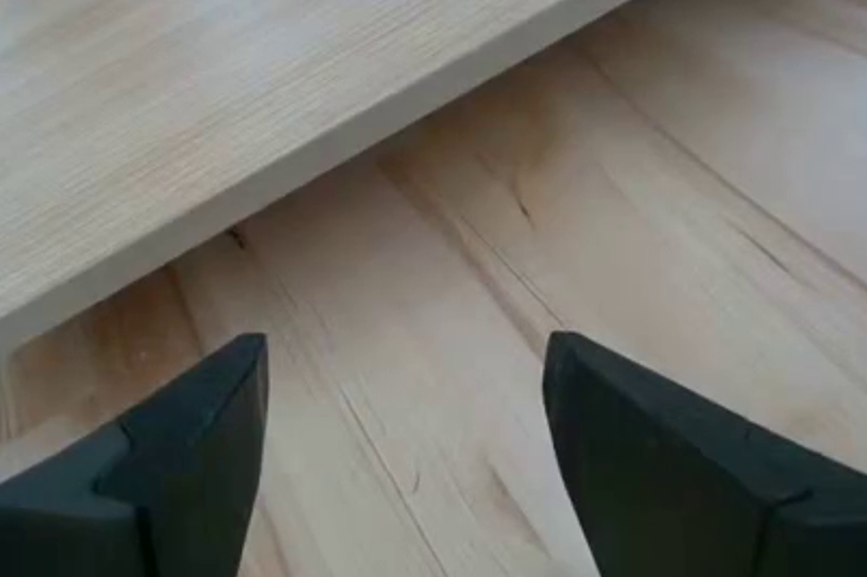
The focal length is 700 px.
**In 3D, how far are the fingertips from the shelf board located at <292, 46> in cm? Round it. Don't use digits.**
fourteen centimetres

